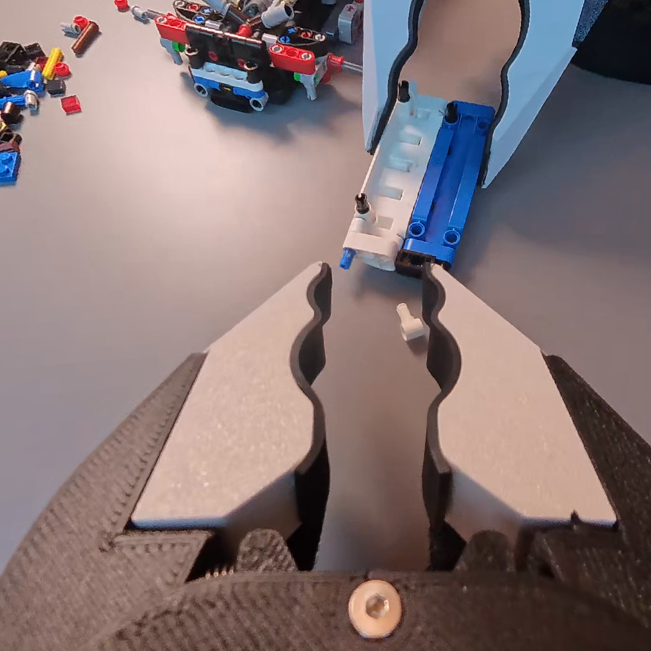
The distance between the lens and the surface at (13,78) is 255 mm.
Of the surface at (300,409) and the surface at (353,213), the camera is closer to the surface at (300,409).
Comparing the surface at (373,463) with the surface at (65,296), the nearer to the camera is the surface at (373,463).
Of the surface at (250,384) and the surface at (192,170), the shallower in depth is the surface at (250,384).
Going straight from the surface at (192,170) to the surface at (13,78) covers 117 mm.
The real-world distance between the surface at (65,296) and the surface at (353,213) is approximately 132 mm.
